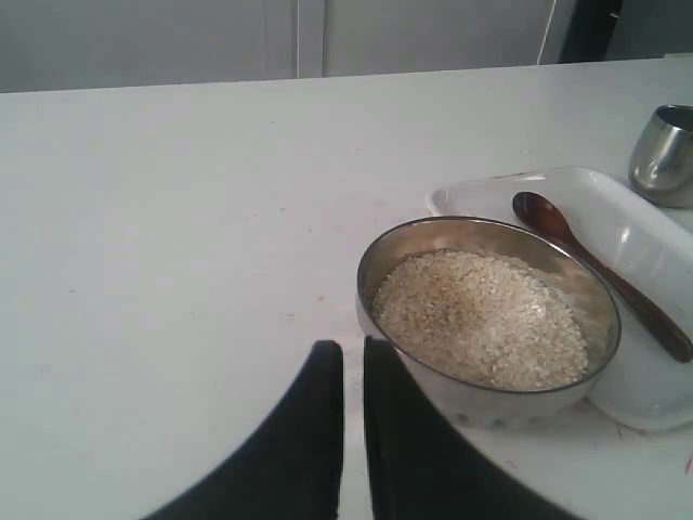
**depth from camera for pixel (25, 463)
Measure in centimetres.**
Roughly 30.1 cm from the viewpoint.

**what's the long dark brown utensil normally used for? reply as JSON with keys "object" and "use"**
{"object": "spoon", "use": "stirring or serving food"}

**What's the distance to the bowl at pixel (487, 314) from the camera position, in centimetres?**
Close to 38.1 cm.

**Less than 30 cm from the camera: is that where pixel (485, 232) is? True or false?**
false

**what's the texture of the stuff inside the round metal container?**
grainy, like loose rice

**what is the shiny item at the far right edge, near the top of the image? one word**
cup

